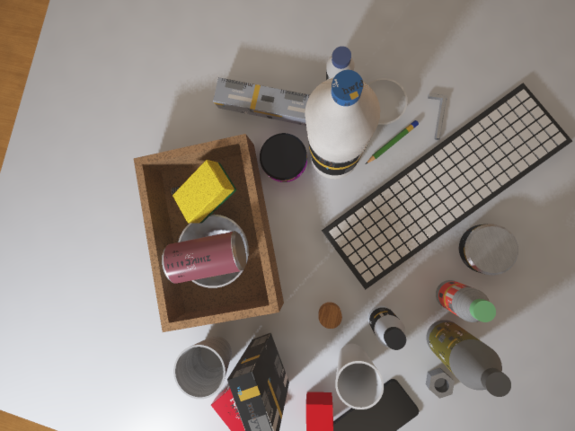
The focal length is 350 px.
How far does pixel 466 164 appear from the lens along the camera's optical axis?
603mm

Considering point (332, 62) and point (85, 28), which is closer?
point (332, 62)

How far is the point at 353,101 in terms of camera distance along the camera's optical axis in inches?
13.26

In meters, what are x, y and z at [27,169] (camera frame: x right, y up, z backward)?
(-0.522, 0.093, -0.699)

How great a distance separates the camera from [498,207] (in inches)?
24.05

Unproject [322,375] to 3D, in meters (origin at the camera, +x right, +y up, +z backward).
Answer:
(0.064, -0.289, -0.627)

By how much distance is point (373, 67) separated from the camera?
2.107 feet

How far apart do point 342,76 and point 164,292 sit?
1.475 feet

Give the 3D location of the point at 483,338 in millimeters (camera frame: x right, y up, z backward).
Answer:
(340, -214, -604)

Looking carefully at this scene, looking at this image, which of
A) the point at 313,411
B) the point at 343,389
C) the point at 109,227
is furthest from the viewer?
the point at 109,227

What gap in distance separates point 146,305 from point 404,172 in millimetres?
538

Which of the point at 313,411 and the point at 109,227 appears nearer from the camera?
the point at 313,411

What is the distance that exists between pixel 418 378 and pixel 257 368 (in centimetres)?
30.7

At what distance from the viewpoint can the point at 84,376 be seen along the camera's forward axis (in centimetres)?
66.9

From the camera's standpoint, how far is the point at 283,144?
616mm

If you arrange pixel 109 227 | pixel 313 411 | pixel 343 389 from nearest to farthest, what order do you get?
pixel 343 389
pixel 313 411
pixel 109 227

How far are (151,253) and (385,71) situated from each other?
1.737ft

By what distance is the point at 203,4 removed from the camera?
679 mm

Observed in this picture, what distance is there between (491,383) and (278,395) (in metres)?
0.295

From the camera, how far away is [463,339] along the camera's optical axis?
0.505 m

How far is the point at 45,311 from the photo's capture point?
682mm

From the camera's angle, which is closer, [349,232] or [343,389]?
[343,389]

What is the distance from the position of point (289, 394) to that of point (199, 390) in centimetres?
16.5
